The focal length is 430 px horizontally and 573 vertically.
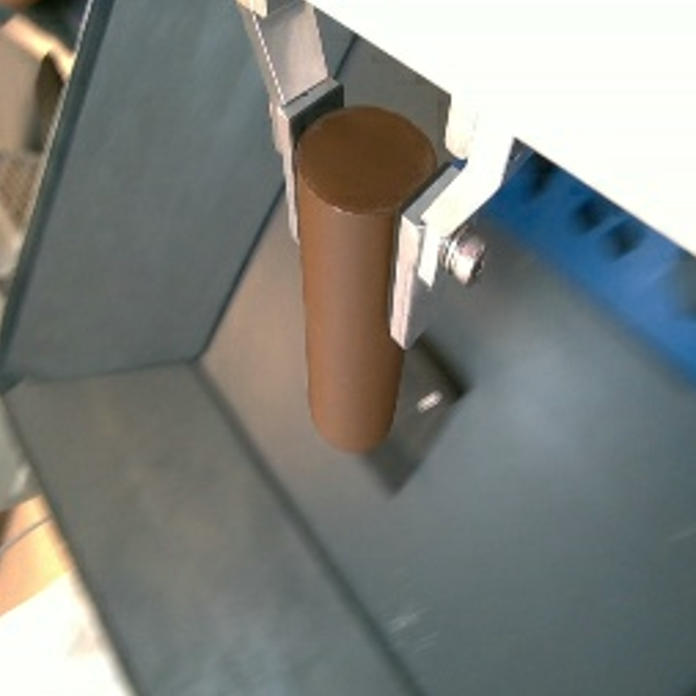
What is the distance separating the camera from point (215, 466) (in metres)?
0.517

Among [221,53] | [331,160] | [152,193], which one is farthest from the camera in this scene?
[152,193]

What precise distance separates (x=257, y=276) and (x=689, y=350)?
41.8cm

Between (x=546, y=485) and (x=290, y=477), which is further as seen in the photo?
(x=290, y=477)

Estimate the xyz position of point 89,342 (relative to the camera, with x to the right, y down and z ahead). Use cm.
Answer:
(-32.6, -0.5, 53.2)

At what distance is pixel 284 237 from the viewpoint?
0.501 metres

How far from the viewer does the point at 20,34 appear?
836 millimetres

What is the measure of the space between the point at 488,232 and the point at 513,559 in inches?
9.17

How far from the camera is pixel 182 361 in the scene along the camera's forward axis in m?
0.568

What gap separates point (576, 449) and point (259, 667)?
35.1 cm

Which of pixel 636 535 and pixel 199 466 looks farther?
pixel 199 466

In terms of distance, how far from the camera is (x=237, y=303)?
53.7cm

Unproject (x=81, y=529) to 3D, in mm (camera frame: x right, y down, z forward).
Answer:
(-302, 154, 477)

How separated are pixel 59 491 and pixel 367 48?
1.665ft

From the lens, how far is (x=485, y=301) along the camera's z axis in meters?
0.407

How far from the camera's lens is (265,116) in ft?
1.514

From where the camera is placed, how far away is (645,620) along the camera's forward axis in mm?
361

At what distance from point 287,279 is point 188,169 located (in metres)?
0.141

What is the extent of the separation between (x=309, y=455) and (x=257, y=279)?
171mm

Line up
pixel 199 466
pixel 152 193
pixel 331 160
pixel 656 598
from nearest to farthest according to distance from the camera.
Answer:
pixel 331 160 → pixel 656 598 → pixel 152 193 → pixel 199 466

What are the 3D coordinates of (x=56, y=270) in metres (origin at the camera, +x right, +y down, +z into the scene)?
(-0.340, -0.068, 0.491)

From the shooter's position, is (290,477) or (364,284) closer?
(364,284)

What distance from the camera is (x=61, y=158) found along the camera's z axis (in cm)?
46.0
